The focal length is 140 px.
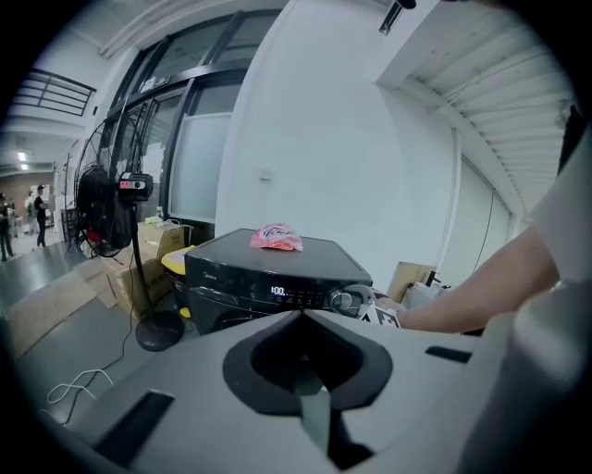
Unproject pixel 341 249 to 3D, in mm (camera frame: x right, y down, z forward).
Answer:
(228, 57, 689)

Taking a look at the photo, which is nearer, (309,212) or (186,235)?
(309,212)

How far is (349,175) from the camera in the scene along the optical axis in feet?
3.207

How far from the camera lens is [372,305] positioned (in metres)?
0.227

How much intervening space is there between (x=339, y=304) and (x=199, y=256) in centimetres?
42.1

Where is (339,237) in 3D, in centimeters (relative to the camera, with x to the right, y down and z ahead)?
(33.8, -0.7, 109.3)

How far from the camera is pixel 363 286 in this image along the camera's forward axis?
312 millimetres

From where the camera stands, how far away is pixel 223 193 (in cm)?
101.0

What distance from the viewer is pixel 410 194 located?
100.0 cm

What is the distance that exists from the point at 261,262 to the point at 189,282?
0.828 feet

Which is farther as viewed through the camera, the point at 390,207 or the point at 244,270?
the point at 390,207

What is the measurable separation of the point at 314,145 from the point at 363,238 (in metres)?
0.832

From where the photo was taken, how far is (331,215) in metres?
1.053

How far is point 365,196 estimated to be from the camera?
3.321 ft

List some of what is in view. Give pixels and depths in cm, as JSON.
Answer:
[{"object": "dial", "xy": [347, 299], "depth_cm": 35.5}]

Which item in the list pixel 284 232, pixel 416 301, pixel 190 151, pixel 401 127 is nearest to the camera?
pixel 284 232

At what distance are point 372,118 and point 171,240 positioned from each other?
6.796ft

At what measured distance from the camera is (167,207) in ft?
4.379
